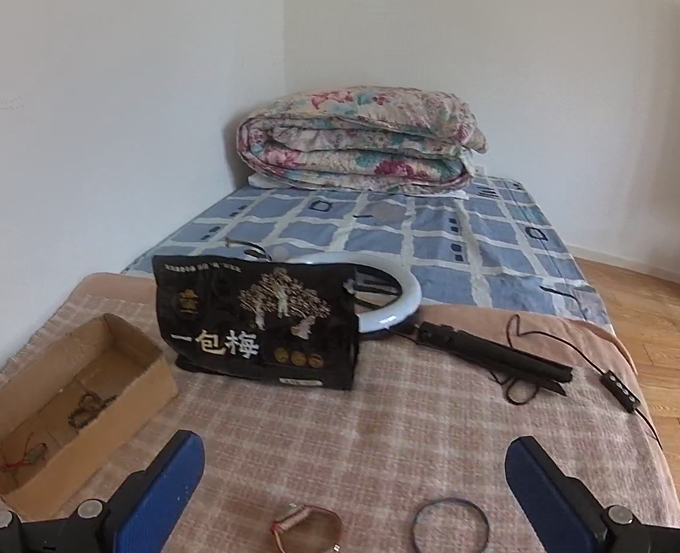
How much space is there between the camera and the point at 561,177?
4.369ft

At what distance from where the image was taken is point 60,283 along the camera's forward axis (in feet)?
1.823

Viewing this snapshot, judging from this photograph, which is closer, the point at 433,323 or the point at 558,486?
the point at 558,486

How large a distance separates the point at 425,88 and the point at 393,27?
29.8cm

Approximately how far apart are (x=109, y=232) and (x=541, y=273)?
92.7cm

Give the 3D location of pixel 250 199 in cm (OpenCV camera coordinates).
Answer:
(-27.6, -24.1, 108.7)

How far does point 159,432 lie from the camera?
1.113 feet

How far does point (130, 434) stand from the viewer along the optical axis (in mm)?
325

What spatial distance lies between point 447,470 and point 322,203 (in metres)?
0.810

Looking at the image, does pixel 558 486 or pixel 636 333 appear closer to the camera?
pixel 558 486

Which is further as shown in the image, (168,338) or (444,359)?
(444,359)

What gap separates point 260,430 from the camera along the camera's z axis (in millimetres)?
347

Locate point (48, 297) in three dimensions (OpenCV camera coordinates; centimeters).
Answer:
(-55.0, 1.6, 52.4)

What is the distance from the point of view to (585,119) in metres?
1.178

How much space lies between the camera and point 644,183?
1.201 m

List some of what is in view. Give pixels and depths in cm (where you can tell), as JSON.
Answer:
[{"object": "folded floral quilt", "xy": [360, 138], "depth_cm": 103.8}, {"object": "dark bangle", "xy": [450, 533]}, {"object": "red-strap watch", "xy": [307, 532], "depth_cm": 25.0}]

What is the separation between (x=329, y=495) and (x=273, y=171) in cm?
100.5

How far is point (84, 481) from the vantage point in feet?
0.876
